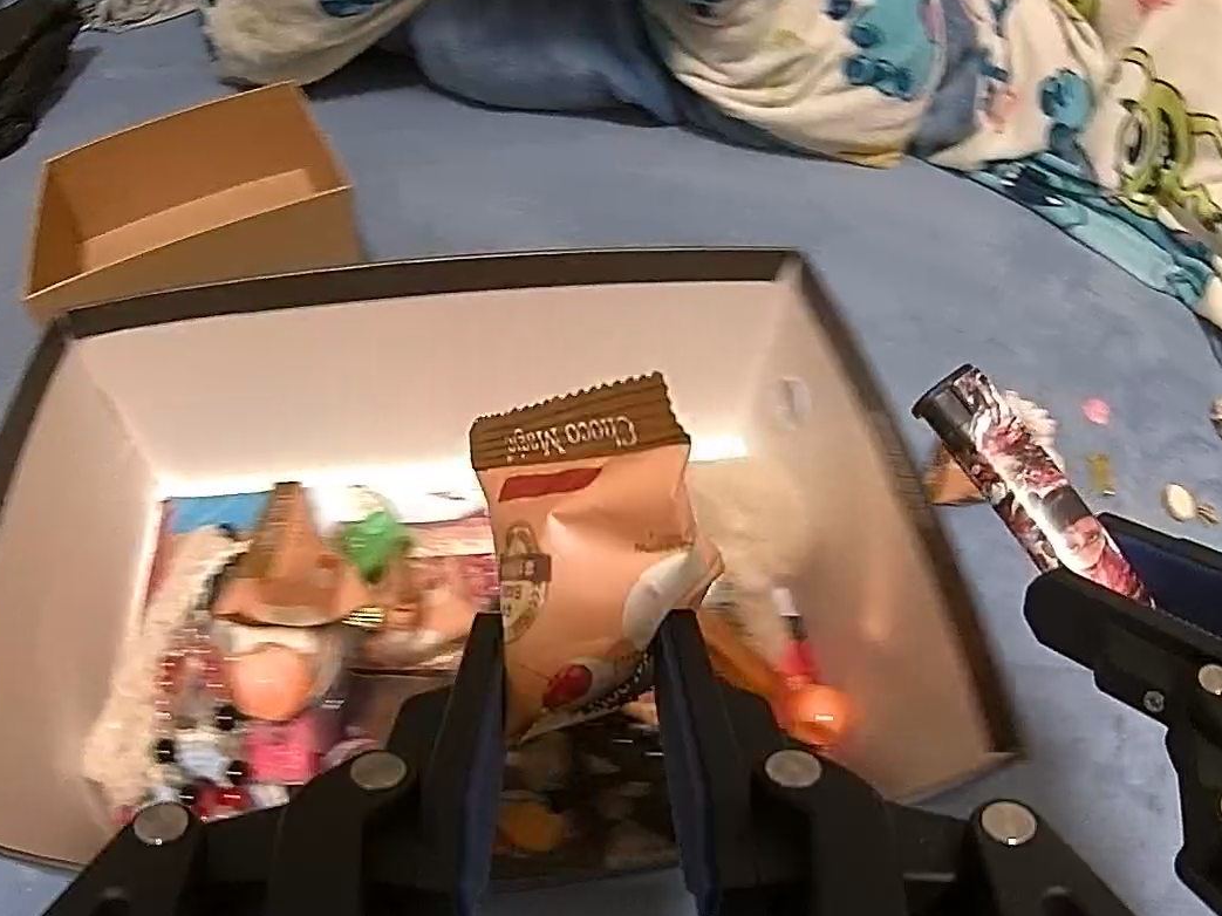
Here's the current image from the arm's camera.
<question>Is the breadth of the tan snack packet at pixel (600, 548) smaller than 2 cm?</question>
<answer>no</answer>
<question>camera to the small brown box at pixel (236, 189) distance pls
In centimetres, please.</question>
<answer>47.4</answer>
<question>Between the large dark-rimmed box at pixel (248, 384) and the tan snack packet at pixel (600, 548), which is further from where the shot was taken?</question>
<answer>large dark-rimmed box</answer>
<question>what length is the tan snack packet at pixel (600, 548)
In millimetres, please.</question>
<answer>50</answer>
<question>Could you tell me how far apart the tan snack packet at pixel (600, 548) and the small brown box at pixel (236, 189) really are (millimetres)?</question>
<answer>499</answer>
